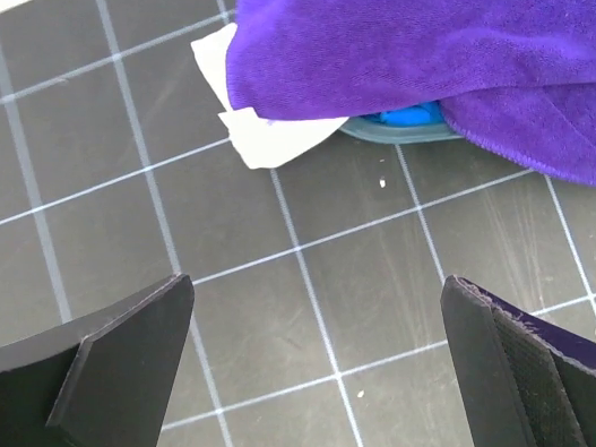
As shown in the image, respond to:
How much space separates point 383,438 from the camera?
1.133 feet

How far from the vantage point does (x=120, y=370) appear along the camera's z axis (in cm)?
9.9

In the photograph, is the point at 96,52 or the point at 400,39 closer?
the point at 400,39

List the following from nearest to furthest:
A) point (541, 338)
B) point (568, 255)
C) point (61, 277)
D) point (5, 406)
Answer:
point (5, 406), point (541, 338), point (568, 255), point (61, 277)

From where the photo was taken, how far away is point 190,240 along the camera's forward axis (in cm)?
38.1

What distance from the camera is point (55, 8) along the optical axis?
418 millimetres

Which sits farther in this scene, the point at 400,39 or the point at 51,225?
the point at 51,225

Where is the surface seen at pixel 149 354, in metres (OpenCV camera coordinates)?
(-0.038, 0.034, 0.115)

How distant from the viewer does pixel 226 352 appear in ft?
1.212

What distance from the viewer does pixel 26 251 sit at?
403 mm

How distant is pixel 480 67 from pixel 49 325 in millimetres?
396

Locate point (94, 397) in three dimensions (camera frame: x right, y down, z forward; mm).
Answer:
(-40, 35, 89)

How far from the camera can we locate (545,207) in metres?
0.340

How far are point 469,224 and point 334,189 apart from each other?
0.371 ft

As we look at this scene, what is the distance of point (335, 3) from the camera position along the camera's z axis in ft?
0.885

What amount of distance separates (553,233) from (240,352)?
0.270 metres

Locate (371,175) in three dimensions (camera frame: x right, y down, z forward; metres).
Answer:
(0.061, -0.039, 0.362)

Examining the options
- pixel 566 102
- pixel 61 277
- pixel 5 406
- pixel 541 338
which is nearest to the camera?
pixel 5 406

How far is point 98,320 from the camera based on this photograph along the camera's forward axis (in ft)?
0.323

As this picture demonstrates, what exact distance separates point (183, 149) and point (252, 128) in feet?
0.408

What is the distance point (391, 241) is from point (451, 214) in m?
0.053

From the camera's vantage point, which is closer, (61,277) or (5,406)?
(5,406)

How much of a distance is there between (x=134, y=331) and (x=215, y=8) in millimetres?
360
